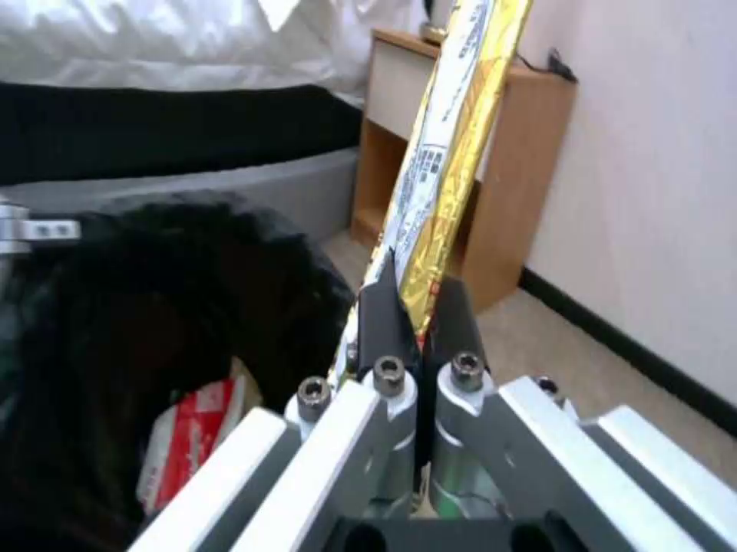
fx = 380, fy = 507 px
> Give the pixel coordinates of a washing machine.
Not in the image.
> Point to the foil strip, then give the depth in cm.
(441,161), 11.1 cm
